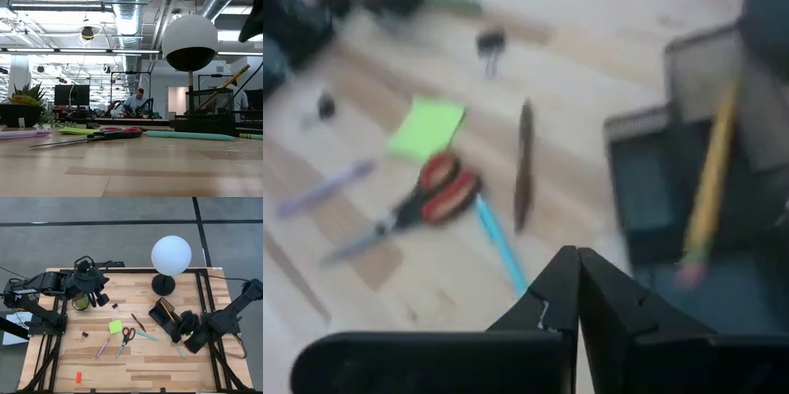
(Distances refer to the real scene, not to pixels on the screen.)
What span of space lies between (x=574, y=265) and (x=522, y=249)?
0.748 ft

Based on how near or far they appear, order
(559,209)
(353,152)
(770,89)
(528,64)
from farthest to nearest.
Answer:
1. (353,152)
2. (528,64)
3. (559,209)
4. (770,89)

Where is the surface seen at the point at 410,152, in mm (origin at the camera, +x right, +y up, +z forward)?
(-130, 50, 408)

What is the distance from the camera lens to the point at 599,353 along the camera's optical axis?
7.8 centimetres

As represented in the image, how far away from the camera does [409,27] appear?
514 millimetres

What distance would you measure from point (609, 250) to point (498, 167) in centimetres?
14.1

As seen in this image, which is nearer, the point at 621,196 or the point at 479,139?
the point at 621,196

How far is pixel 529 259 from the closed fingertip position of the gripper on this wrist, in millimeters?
203

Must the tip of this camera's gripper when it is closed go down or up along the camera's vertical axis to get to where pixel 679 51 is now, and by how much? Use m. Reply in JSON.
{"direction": "up", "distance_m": 0.115}

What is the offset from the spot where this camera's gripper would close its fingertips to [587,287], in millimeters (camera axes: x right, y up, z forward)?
(-1, -2, -25)

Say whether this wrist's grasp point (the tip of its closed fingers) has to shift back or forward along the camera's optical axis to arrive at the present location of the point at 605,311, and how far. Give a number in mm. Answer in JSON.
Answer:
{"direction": "back", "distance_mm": 36}

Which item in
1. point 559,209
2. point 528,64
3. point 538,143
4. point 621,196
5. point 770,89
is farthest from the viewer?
point 528,64

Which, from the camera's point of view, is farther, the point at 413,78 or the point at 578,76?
the point at 413,78

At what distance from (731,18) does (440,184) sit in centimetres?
32.8

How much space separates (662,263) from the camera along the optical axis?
10.02 inches

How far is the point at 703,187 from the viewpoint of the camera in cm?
16.9

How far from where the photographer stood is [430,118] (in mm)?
420

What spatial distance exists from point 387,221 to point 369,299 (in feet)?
0.256

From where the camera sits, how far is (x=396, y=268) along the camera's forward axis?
0.353 metres

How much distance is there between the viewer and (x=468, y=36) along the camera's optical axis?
459mm

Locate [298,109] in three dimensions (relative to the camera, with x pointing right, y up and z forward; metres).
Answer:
(-0.328, 0.126, 0.527)

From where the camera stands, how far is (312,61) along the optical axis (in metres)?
0.570

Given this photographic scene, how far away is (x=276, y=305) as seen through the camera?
389mm

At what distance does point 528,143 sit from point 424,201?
0.119 metres

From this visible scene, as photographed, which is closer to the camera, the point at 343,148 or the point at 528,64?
the point at 528,64

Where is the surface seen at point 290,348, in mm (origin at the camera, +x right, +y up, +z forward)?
(-232, -150, 359)

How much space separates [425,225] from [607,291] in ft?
1.019
